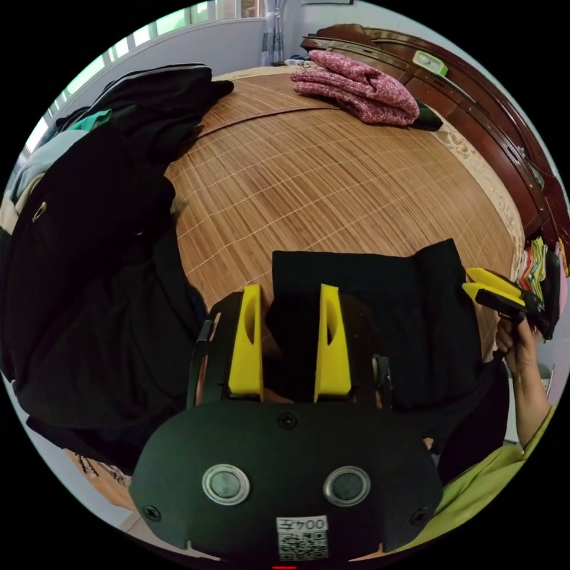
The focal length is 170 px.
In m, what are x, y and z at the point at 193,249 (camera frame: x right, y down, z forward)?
(-0.117, -0.050, 0.187)

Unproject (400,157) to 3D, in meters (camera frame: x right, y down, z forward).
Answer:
(0.258, -0.301, 0.253)

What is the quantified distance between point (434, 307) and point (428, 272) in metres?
0.049

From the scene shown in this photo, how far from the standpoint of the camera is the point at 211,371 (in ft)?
0.215

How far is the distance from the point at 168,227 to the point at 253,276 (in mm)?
138

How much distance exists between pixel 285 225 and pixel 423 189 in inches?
12.08

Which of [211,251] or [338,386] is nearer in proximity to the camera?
[338,386]

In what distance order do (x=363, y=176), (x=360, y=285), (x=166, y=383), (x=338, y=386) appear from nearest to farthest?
(x=338, y=386) < (x=166, y=383) < (x=360, y=285) < (x=363, y=176)

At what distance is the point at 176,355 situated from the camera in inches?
4.98

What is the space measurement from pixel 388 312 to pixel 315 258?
0.107 meters

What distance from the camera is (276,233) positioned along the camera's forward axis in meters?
0.196

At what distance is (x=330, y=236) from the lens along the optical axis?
0.651 ft

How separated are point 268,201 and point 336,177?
4.65 inches

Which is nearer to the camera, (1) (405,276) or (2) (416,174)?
(1) (405,276)

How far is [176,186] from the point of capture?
204mm

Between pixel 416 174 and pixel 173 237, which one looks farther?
pixel 416 174

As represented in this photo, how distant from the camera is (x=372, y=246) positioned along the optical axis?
198 millimetres

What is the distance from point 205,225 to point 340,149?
27.5 cm

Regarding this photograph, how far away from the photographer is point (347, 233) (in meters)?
0.201

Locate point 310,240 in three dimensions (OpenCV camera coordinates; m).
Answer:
(0.029, -0.060, 0.196)

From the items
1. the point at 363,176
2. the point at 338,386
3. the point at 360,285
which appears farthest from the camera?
the point at 363,176

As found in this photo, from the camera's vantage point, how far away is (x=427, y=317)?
174 mm

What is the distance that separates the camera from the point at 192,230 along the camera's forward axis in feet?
0.629
